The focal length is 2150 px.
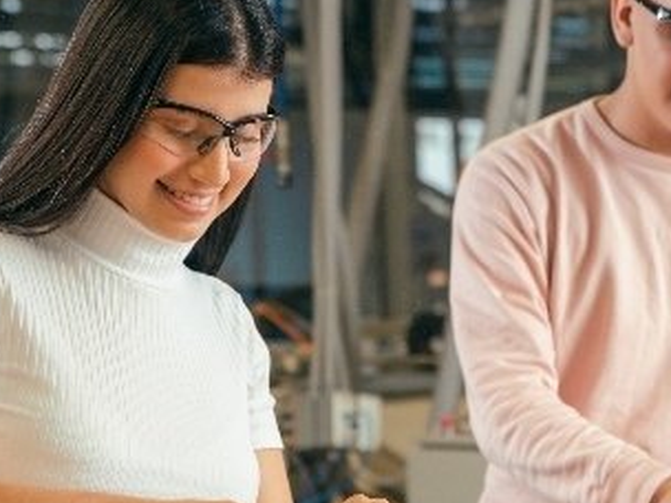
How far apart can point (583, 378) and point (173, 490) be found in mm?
796

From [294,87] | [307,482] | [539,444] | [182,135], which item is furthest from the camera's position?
[294,87]

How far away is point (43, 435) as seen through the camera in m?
2.06

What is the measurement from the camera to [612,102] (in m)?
2.88

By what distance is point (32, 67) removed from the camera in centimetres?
664

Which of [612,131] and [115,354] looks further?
[612,131]

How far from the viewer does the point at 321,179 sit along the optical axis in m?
5.24

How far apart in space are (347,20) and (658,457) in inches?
173

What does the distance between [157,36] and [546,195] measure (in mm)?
846

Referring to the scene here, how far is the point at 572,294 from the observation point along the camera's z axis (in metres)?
2.76

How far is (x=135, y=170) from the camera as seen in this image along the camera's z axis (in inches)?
83.4

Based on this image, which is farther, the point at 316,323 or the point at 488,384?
the point at 316,323

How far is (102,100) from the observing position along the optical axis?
2087mm

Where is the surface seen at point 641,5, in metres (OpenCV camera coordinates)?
(0.39, -0.32, 2.77)

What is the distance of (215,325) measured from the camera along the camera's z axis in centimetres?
228

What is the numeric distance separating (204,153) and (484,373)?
0.73 m

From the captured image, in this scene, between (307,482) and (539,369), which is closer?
(539,369)

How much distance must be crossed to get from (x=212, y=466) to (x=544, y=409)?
592 millimetres

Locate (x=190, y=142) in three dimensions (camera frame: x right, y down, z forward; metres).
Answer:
(-0.14, -0.11, 2.10)

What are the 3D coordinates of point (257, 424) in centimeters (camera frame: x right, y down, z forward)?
(-8, 19, 232)

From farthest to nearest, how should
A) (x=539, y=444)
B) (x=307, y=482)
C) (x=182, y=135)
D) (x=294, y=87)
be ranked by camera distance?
(x=294, y=87), (x=307, y=482), (x=539, y=444), (x=182, y=135)

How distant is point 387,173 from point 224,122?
509 centimetres

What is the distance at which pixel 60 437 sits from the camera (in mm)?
2064
